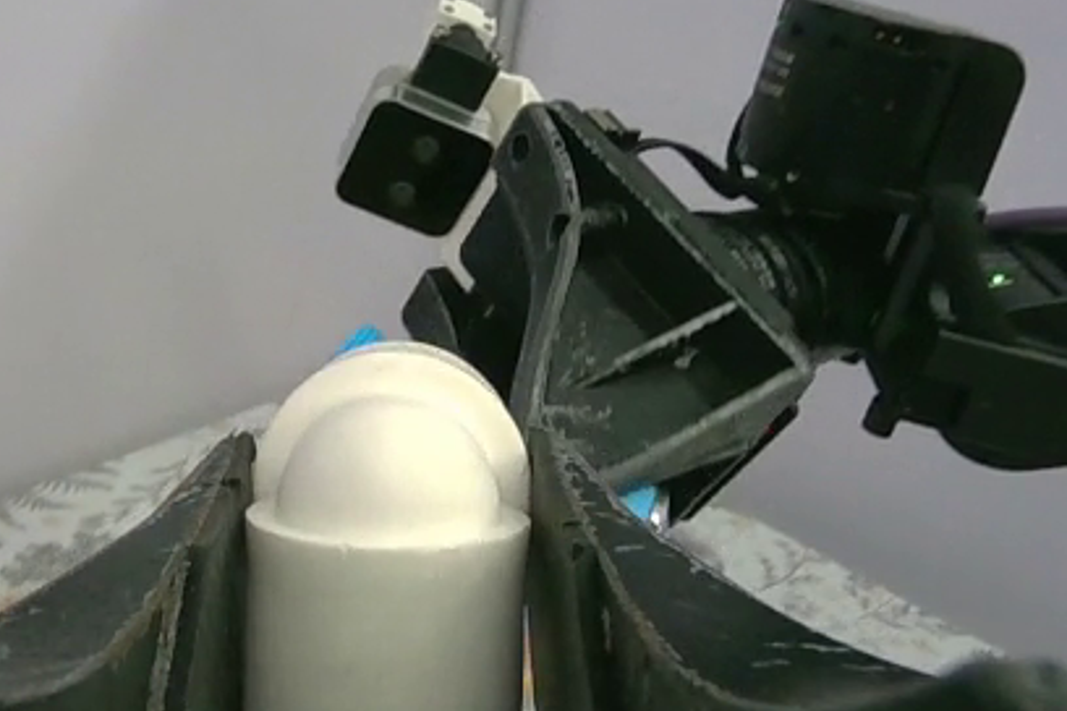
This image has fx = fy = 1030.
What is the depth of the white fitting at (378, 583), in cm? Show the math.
True span ≈ 3.1 cm
Edge pixels: (250, 580), (522, 588)
Apparent span = √((522 - 250)² + (588 - 580)²) = 272 px
Depth = focal length × true span / apparent span = 1030 × 3.1 / 272 = 11.7 cm
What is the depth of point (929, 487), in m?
0.80
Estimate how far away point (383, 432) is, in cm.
12.2
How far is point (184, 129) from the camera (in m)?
0.74
